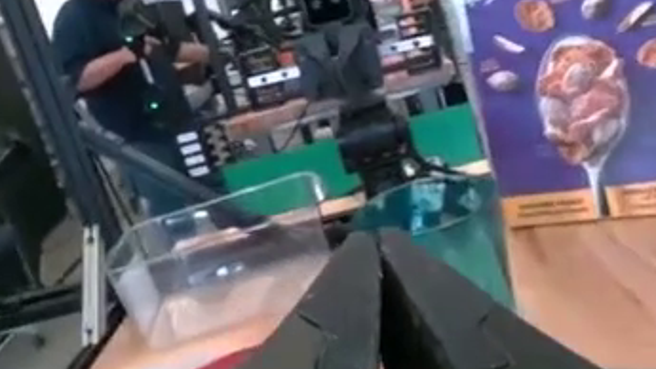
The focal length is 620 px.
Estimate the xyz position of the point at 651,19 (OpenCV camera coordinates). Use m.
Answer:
(0.290, -0.148, 0.554)

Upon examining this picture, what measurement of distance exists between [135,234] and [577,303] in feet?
1.680

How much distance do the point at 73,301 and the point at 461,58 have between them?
59.9 centimetres

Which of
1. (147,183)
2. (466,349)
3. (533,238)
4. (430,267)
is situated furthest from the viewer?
(147,183)

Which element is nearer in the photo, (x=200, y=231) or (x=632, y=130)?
(x=632, y=130)

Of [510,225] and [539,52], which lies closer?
[539,52]

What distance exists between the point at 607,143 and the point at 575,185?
5.3 centimetres

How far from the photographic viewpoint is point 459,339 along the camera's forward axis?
68 mm

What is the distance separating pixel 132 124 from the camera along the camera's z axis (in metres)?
2.408

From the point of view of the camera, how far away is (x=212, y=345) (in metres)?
0.624

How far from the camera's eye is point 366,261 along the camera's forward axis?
9.0 centimetres

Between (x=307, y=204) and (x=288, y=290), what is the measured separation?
0.367ft

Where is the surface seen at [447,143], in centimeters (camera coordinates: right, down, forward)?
(37.5, -13.0, 194.5)

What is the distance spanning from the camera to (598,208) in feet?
2.080

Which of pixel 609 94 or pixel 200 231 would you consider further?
pixel 200 231

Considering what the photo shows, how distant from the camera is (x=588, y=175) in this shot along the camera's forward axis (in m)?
0.627

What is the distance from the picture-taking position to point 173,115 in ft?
7.712

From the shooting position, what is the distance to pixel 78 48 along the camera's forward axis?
2.373 metres

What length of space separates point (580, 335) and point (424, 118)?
1.527 metres

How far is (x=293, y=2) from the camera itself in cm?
56.1

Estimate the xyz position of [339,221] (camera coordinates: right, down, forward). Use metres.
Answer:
(0.014, 0.047, 0.802)

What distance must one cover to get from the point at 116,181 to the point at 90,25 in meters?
1.854

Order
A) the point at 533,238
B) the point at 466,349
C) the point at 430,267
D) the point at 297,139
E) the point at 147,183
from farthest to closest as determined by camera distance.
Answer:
the point at 297,139
the point at 147,183
the point at 533,238
the point at 430,267
the point at 466,349
